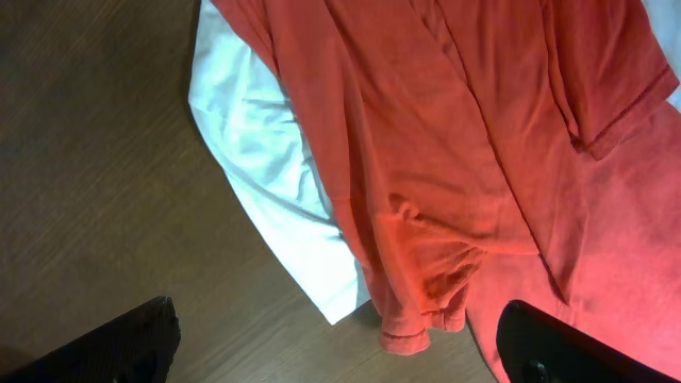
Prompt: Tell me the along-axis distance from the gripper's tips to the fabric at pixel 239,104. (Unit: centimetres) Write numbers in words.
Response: Nineteen centimetres.

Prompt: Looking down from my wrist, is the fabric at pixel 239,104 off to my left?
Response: Yes.

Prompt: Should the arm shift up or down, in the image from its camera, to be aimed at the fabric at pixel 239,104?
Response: Up.

